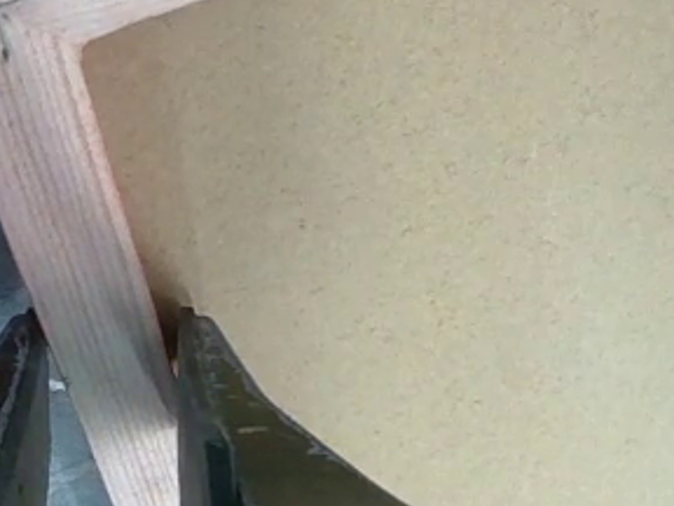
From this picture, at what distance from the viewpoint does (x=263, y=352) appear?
16.3cm

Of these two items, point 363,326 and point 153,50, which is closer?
point 153,50

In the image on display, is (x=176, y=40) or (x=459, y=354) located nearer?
(x=176, y=40)

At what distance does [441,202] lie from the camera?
0.16 meters

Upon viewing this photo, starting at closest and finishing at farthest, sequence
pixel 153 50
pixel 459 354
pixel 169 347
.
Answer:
pixel 153 50 → pixel 169 347 → pixel 459 354

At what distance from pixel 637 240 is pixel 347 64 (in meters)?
0.07

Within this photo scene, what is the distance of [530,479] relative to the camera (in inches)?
8.39

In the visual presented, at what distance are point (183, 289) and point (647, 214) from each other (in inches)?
3.09

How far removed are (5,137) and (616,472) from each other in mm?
155

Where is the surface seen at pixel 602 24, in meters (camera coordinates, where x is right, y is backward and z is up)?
(0.036, -0.150, 0.032)

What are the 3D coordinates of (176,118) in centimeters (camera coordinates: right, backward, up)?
(-2.1, -13.2, 1.8)

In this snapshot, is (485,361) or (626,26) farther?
(485,361)

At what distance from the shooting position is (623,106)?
0.530 feet

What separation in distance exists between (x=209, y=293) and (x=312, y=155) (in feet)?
0.09

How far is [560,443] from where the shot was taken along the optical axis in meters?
0.21

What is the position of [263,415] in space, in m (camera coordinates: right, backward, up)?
(-0.008, -0.104, -0.016)

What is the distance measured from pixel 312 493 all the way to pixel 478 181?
8.3 centimetres

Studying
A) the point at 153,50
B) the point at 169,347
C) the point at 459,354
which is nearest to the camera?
the point at 153,50

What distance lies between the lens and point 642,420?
215mm

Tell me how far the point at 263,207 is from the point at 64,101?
0.04m

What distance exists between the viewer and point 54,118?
0.12 meters

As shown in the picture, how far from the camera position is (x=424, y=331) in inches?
6.88

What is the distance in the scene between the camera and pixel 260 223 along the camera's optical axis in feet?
0.48
